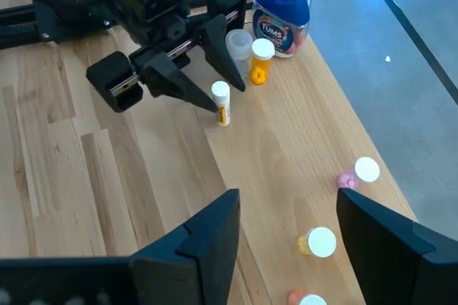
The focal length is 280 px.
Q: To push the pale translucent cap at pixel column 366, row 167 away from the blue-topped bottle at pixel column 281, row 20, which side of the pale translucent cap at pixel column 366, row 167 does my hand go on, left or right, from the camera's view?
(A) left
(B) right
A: (A)
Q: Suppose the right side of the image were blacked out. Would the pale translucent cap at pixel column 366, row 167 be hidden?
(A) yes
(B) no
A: (A)
